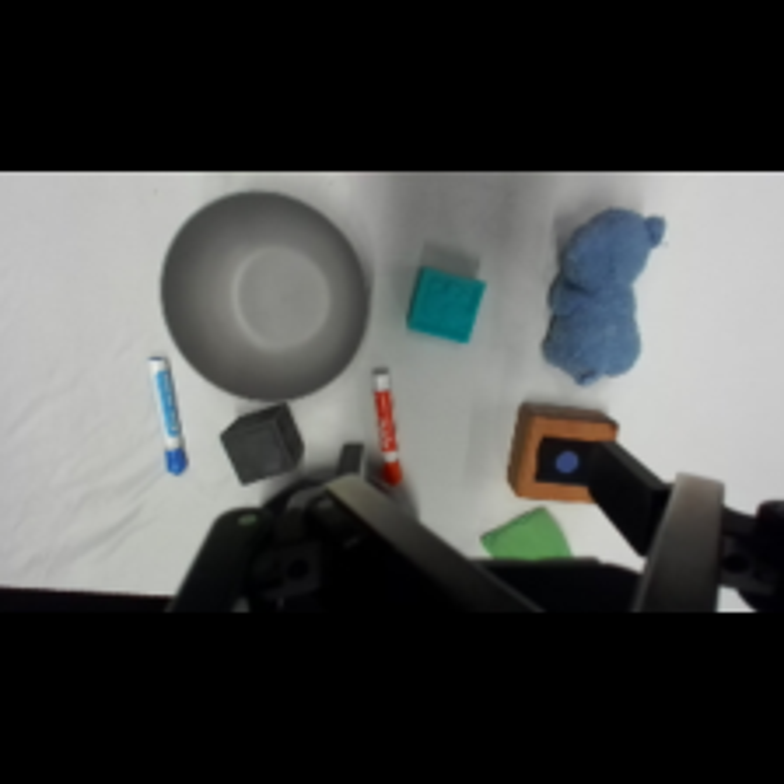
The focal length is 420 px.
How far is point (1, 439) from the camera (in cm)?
44.6
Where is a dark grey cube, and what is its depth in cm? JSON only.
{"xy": [260, 442], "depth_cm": 39.7}
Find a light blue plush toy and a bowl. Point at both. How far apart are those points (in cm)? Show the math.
Light blue plush toy: pixel (600, 295), depth ≈ 37.2 cm
Bowl: pixel (267, 295), depth ≈ 40.9 cm
Difference across the image ≈ 30.4 cm
Depth difference = 40.9 - 37.2 = 3.7 cm
Straight-line distance = √(difference across the image² + depth difference²) = √(30.4² + 3.7²) = 30.6 cm
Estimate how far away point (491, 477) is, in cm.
46.3
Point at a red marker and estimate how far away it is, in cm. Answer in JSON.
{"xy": [386, 425], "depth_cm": 43.3}
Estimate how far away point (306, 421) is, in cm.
44.4
